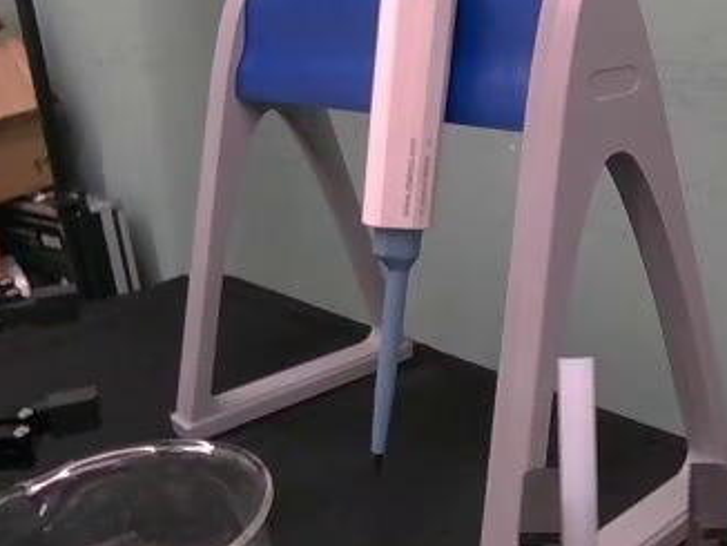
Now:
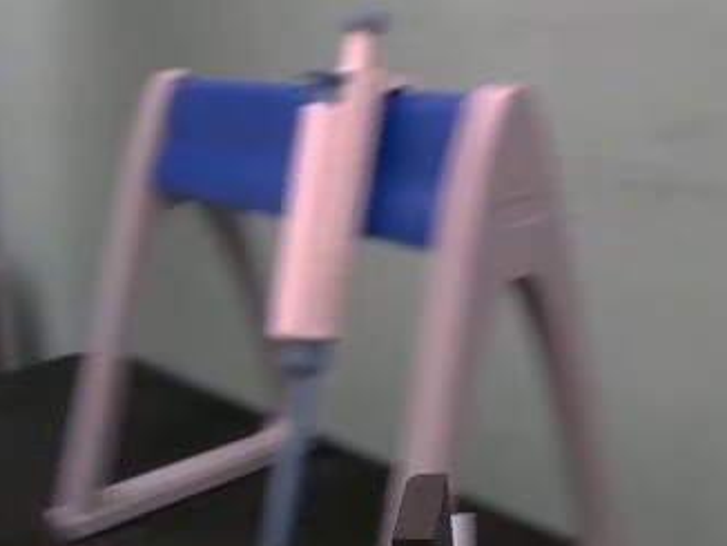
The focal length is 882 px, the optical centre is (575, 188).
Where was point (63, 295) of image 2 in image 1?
[169, 229]
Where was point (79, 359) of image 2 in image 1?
[185, 281]
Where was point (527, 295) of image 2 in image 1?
[622, 183]
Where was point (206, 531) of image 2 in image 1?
[313, 434]
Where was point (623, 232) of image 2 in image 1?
[716, 132]
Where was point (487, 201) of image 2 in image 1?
[578, 70]
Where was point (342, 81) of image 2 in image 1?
out of view
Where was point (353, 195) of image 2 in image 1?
[436, 76]
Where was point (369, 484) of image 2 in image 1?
[469, 388]
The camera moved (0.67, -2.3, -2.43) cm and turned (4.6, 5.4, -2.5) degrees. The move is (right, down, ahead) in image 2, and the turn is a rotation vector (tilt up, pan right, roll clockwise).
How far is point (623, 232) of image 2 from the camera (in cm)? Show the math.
In image 1: (716, 132)
Lens distortion: small
Without the rotation = (716, 132) rotated by (-4.6, -5.4, 2.5) degrees = (632, 207)
Disparity in y = 207 − 232 = -25 px
Pixels from centre = 207 − 188 = 19 px
Depth = (focal length × move down − pixels from centre × move ahead) ÷ disparity = (882 × (-2.3) − 19 × (-2.43)) ÷ (-25) = (-2028.6 − (-46.17)) ÷ (-25) = -1982.43 ÷ (-25) = 79.3 cm
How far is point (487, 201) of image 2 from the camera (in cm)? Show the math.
In image 1: (578, 70)
Lens distortion: small
Without the rotation = (578, 70) rotated by (-4.6, -5.4, 2.5) degrees = (499, 140)
Disparity in y = 140 − 201 = -61 px
Pixels from centre = 140 − 188 = -48 px
Depth = (focal length × move down − pixels from centre × move ahead) ÷ disparity = (882 × (-2.3) − (-48) × (-2.43)) ÷ (-61) = (-2028.6 − 116.64) ÷ (-61) = -2145.24 ÷ (-61) = 35.2 cm
